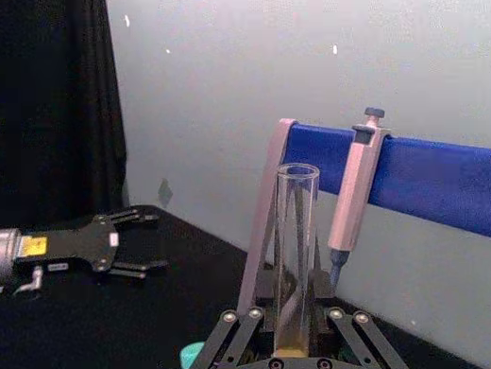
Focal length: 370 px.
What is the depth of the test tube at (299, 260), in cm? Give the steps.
Real size ≈ 1.4 cm
Edges: (275, 259), (314, 261)
Apparent size = √((314 − 275)² + (261 − 259)²) = 39 px
Depth = focal length × real size / apparent size = 370 × 1.4 / 39 = 13.3 cm
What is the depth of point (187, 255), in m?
0.678
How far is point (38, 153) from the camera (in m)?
0.906
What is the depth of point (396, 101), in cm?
45.4
